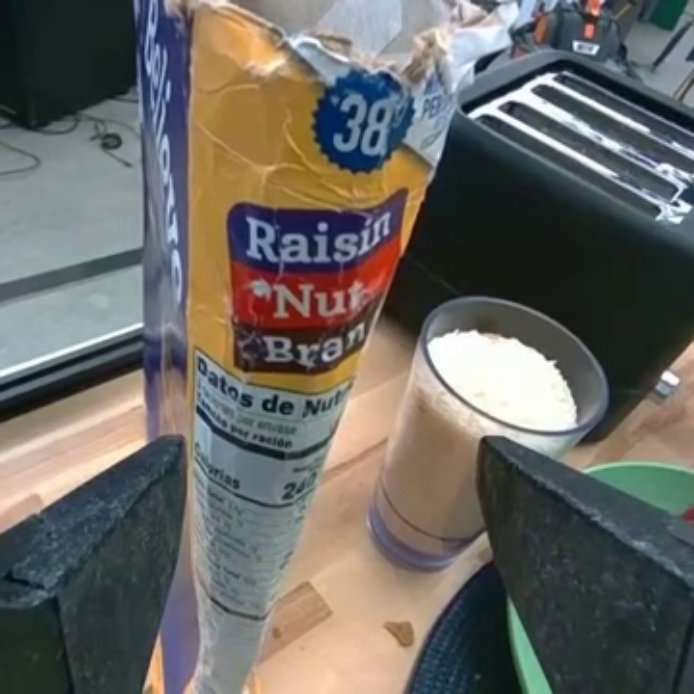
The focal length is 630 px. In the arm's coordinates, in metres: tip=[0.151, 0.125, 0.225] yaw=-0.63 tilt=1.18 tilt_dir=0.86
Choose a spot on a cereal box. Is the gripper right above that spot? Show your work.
Cereal box: at (272, 386)
Where the gripper would land: (288, 584)
Offset right in the image ≈ -0.013 m
Offset up in the image ≈ 0.004 m
Image right, in the arm's axes = (cos(yaw), sin(yaw)) = (cos(-0.63), sin(-0.63)) = (0.808, -0.589)
Image up, in the arm's axes = (-sin(yaw), cos(yaw)) = (0.589, 0.808)
Move = offset right × image right + offset up × image up = -0.013 × (0.808, -0.589) + 0.004 × (0.589, 0.808) = (-0.008, 0.011) m
Goal = tip + move = (0.151, 0.125) + (-0.008, 0.011) = (0.143, 0.136) m
Length of the move = √((-0.008)² + 0.011²) = 0.014 m
Lined up (within 0.02 m)? 0.014 < 0.02, so yes
